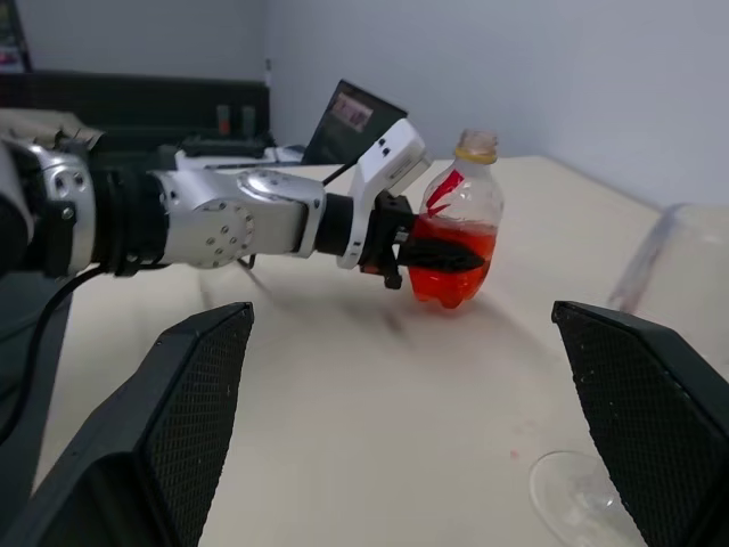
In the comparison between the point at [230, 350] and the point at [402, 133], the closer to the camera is the point at [230, 350].
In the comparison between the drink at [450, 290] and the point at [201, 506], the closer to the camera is the point at [201, 506].
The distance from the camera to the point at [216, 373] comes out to 0.079 meters.
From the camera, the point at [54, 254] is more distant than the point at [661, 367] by 0.175 meters.
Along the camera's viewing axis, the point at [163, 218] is 0.274 meters out.
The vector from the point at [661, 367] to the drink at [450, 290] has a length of 0.309 meters.
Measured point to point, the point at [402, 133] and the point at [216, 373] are 0.282 meters apart.
